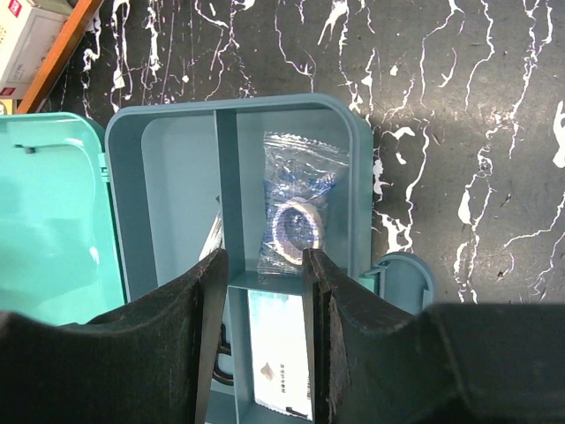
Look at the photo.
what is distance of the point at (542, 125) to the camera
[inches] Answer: I'd say 9.6 inches.
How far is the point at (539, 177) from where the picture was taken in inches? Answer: I'd estimate 9.9 inches.
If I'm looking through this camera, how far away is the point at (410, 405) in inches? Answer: Roughly 1.7 inches.
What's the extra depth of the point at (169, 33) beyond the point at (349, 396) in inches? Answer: 10.0 inches.
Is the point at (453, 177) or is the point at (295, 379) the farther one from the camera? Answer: The farther one is the point at (453, 177).
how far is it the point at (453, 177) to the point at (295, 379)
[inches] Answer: 7.5 inches
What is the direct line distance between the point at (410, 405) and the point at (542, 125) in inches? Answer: approx 10.9 inches
